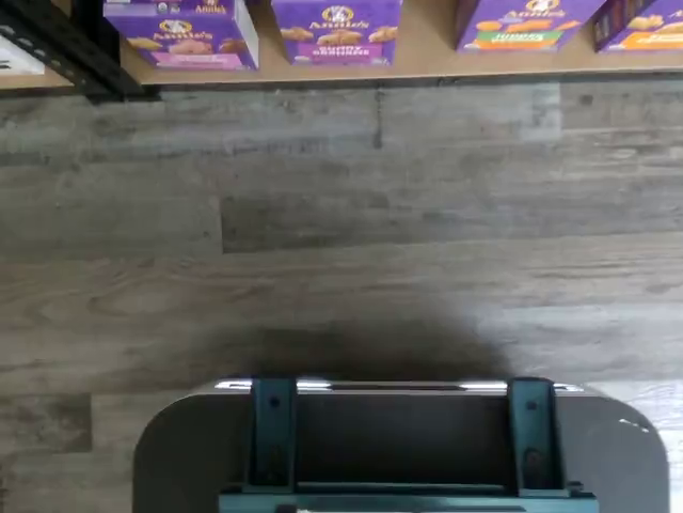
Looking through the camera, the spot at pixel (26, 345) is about 94.4 cm away.
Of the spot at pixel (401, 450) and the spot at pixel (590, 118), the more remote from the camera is the spot at pixel (590, 118).
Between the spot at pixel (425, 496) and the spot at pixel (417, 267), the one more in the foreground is the spot at pixel (425, 496).
